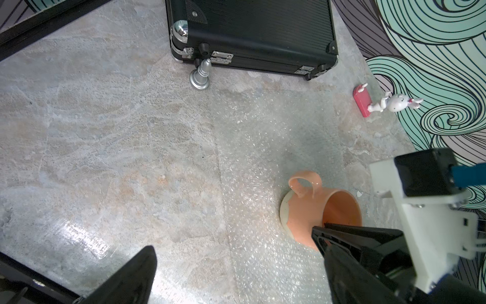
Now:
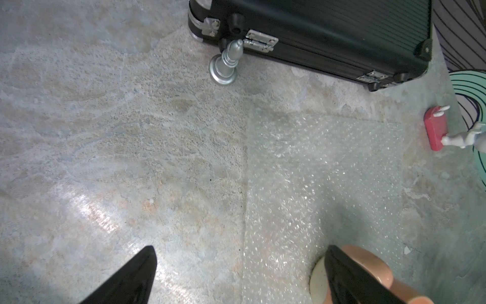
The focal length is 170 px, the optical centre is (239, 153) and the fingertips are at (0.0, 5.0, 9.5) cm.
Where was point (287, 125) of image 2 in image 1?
[251, 112]
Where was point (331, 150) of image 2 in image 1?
[286, 126]
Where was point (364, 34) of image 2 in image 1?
[288, 43]
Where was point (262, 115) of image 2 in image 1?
[231, 107]
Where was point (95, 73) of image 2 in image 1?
[112, 93]
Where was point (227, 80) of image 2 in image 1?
[203, 86]
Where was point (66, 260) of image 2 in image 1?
[111, 224]
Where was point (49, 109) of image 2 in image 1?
[86, 121]
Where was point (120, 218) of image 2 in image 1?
[143, 191]
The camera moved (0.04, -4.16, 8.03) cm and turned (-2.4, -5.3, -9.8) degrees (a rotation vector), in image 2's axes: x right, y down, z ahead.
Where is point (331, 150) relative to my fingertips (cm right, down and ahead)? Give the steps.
In image 1: (286, 126)
Lens distortion: small
With the camera's turn undone = (286, 126) rotated by (2.4, 5.3, 9.8) degrees = (308, 128)
Shift in x = 308 - 331 = -23 px
Pixels from centre = 308 - 239 = 69 px
Depth = (focal length * move right - pixels from centre * move ahead) / shift = (170 * 0.04 - 69 * 8.03) / (-23) = (6.8 - 554.07) / (-23) = -547.27 / (-23) = 23.8 cm
Right of the camera = (x - centre x) * depth / focal length = (331 - 239) * 23.8 / 170 = 12.9 cm
Down from the camera = (y - centre y) * depth / focal length = (150 - 153) * 23.8 / 170 = -0.4 cm
Offset = (right, down, depth) - fingertips = (12.9, -0.4, 23.8) - (0.0, 5.0, 9.5) = (12.9, -5.4, 14.3) cm
If I closed now, would that point be between the fingertips? no
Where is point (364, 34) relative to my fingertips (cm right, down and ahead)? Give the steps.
In image 1: (288, 43)
Lens distortion: small
With the camera's turn undone = (288, 43) rotated by (2.4, 5.3, 9.8) degrees = (327, 40)
Shift in x = 327 - 364 = -37 px
Pixels from centre = 327 - 239 = 88 px
Depth = (focal length * move right - pixels from centre * move ahead) / shift = (170 * 0.04 - 88 * 8.03) / (-37) = (6.8 - 706.64) / (-37) = -699.84 / (-37) = 18.9 cm
Right of the camera: about 13.9 cm
Down from the camera: about -12.5 cm
Offset = (right, down, depth) - fingertips = (13.9, -12.5, 18.9) - (0.0, 5.0, 9.5) = (13.9, -17.5, 9.4) cm
If I closed now, would that point be between the fingertips? no
